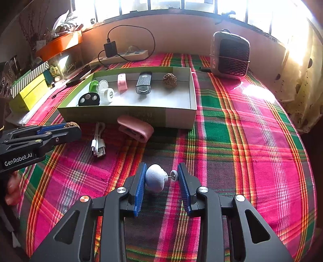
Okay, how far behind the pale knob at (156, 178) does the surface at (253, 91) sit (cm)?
Roughly 14.7 centimetres.

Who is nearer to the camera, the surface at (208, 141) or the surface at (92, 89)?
That would be the surface at (208, 141).

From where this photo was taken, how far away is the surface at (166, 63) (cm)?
35.9 centimetres.

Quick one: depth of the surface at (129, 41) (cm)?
The depth is 44.1 centimetres.

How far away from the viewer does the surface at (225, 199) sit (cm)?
The depth is 7.0 centimetres.

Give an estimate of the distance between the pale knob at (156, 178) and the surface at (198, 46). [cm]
It comes to 55.1 centimetres.

